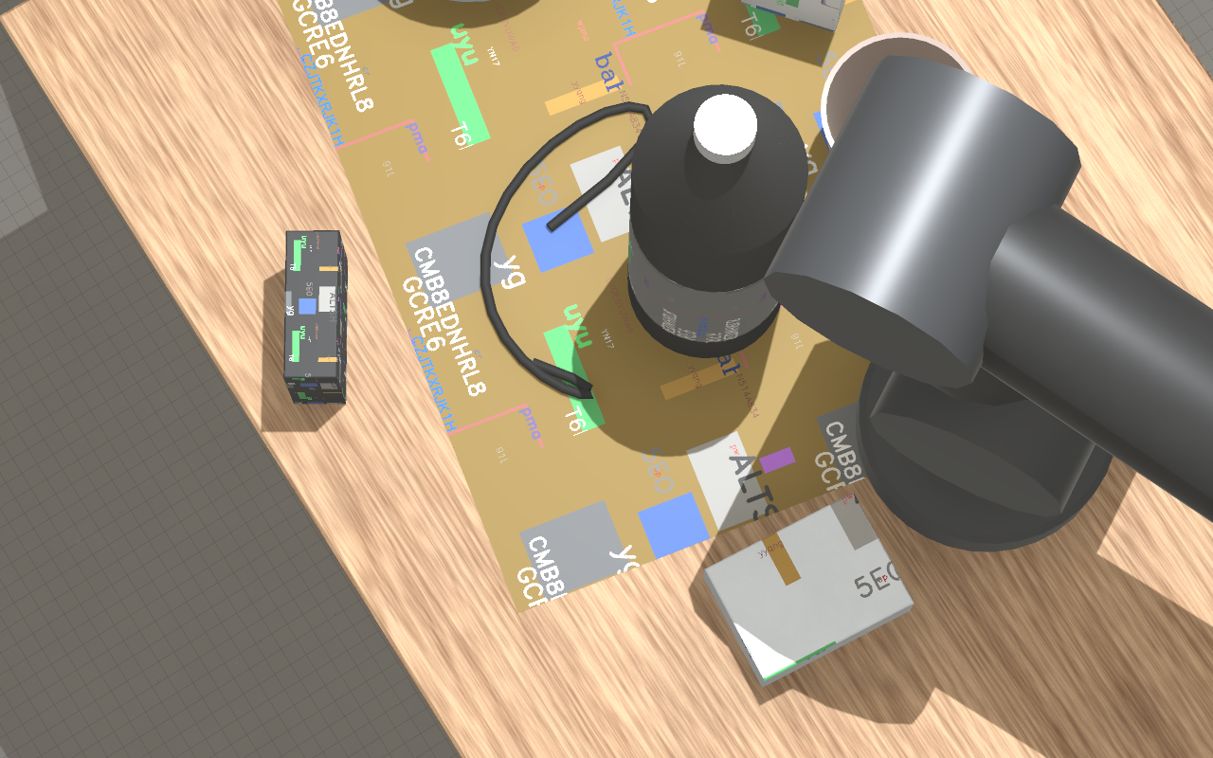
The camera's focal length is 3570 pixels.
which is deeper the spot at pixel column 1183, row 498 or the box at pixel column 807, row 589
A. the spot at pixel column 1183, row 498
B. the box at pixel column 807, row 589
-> B. the box at pixel column 807, row 589
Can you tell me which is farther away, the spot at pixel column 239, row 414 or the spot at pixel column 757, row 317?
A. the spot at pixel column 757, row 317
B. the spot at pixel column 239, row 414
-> B. the spot at pixel column 239, row 414
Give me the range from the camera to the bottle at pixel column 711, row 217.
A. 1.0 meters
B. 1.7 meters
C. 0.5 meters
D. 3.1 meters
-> B. 1.7 meters
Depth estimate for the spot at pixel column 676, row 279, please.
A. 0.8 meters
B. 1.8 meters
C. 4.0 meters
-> B. 1.8 meters
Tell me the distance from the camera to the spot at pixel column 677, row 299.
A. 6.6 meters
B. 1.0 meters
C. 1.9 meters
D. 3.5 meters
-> C. 1.9 meters
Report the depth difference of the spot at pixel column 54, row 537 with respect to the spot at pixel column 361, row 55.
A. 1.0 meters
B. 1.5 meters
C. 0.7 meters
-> C. 0.7 meters
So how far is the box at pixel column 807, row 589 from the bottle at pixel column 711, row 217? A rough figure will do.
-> 0.3 meters
